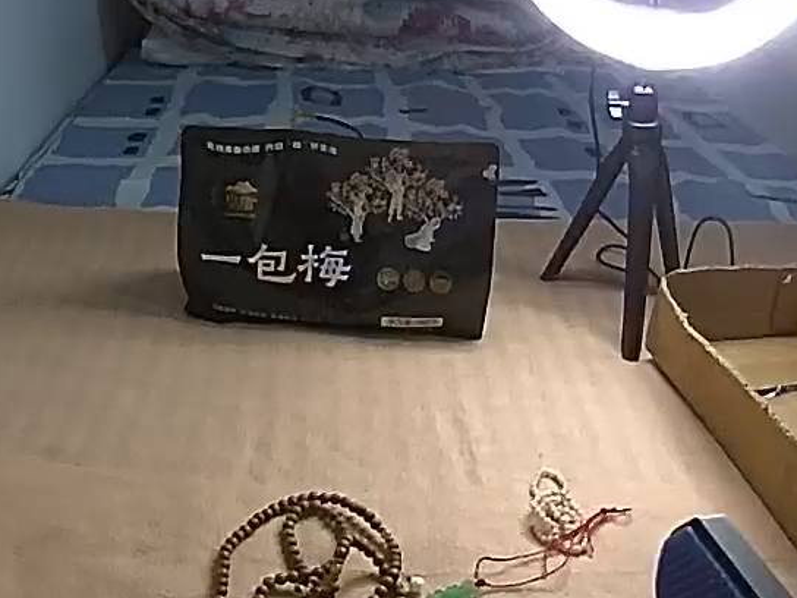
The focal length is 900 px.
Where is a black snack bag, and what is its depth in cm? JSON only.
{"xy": [299, 224], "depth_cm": 67.4}
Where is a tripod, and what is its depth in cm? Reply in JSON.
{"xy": [633, 151], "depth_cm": 65.8}
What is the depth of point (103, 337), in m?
0.673
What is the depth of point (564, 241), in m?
0.755
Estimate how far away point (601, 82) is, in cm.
141.1
